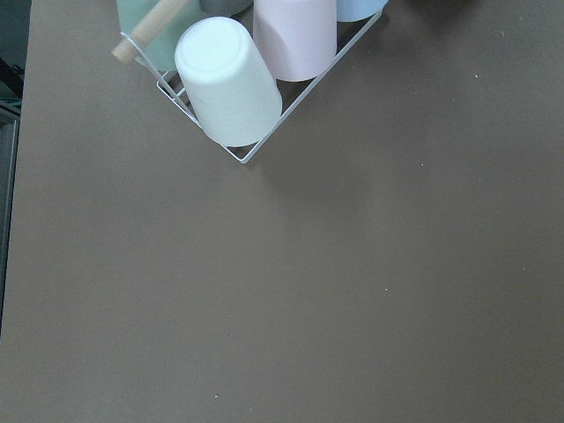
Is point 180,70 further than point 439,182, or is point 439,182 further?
point 439,182

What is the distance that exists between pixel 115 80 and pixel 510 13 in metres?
0.444

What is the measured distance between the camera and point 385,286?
0.419 m

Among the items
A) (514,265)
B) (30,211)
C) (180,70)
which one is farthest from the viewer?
(30,211)

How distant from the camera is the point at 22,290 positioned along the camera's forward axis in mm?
455

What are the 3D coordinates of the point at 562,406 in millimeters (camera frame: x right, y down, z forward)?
(270, 186, 391)

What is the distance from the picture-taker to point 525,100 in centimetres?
42.8

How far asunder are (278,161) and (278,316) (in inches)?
6.48

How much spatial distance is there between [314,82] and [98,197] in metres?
0.272

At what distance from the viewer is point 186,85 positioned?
11.99 inches

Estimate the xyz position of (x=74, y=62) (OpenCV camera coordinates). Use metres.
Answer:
(-0.245, -0.179, 0.481)

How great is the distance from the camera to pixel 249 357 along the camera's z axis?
424mm

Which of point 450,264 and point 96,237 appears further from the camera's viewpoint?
point 96,237

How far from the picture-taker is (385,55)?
1.467 feet

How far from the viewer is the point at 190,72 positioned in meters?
0.290

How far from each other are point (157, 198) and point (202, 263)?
88 mm

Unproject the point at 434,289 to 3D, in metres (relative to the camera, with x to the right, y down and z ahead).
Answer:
(0.154, 0.076, 0.414)

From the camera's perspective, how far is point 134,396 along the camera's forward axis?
0.430 m

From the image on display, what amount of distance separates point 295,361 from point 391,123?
0.882ft

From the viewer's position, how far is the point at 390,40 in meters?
0.448

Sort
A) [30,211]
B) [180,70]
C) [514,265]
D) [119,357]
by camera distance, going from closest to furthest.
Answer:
[180,70]
[514,265]
[119,357]
[30,211]

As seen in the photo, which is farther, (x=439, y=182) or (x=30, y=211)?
(x=30, y=211)

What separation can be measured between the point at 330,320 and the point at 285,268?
71mm
